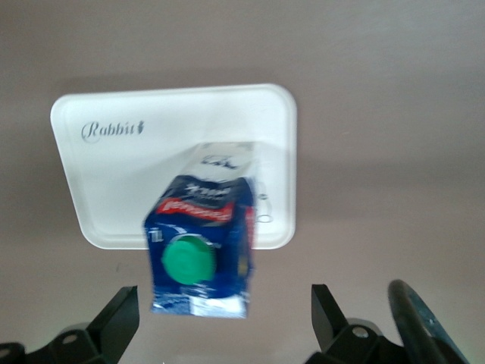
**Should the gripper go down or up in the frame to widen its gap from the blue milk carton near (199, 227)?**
Down.

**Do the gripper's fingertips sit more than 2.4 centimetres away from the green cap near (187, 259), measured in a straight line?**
Yes.

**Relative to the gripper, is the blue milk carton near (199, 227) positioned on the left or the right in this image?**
Left.

